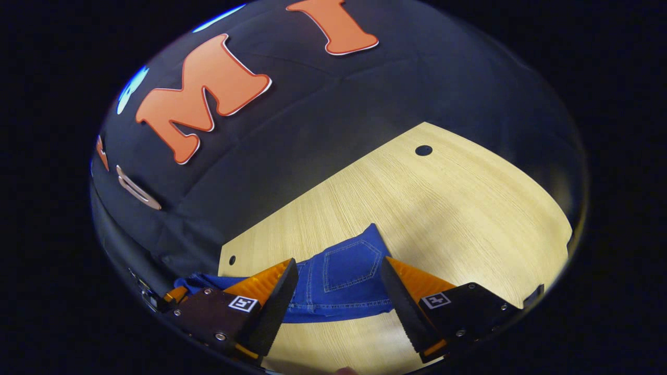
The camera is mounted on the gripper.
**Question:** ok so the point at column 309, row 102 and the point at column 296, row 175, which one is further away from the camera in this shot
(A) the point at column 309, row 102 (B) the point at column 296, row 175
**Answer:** (B)

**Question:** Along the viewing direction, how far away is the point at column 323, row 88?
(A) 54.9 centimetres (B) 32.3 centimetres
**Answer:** (B)

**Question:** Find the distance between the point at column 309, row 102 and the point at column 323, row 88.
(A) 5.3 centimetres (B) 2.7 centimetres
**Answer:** (A)

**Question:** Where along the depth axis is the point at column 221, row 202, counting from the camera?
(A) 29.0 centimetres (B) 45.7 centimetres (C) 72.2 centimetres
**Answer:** (B)

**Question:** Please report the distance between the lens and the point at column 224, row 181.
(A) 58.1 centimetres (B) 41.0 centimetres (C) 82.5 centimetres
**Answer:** (B)

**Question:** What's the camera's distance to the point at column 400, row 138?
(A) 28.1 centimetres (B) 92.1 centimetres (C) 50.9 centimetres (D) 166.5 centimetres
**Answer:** (C)

